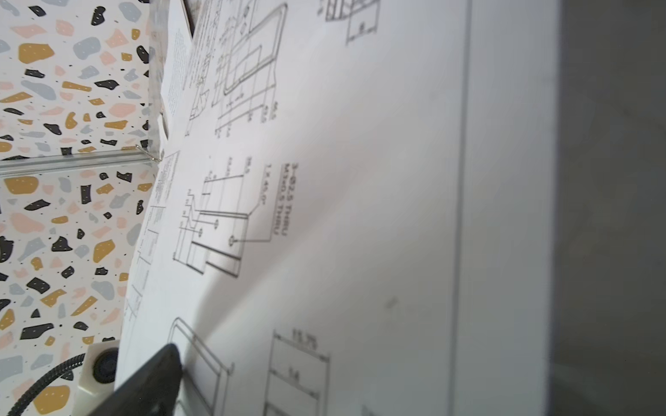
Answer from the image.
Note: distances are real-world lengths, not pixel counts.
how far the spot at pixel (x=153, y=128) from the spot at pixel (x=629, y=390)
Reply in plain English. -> The real-world distance between the spot at pixel (x=153, y=128) and the spot at pixel (x=629, y=390) is approximately 82.5 cm.
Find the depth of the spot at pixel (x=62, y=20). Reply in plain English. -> The estimated depth of the spot at pixel (x=62, y=20) from the camera is 45.0 cm.
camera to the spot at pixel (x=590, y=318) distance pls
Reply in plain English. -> The spot at pixel (x=590, y=318) lies at roughly 7.2 cm from the camera.
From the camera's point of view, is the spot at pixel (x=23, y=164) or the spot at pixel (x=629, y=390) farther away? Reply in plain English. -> Comparing the spot at pixel (x=23, y=164) and the spot at pixel (x=629, y=390), the more distant object is the spot at pixel (x=23, y=164).
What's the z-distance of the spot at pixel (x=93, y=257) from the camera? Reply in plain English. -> The spot at pixel (x=93, y=257) sits 74.5 cm from the camera.
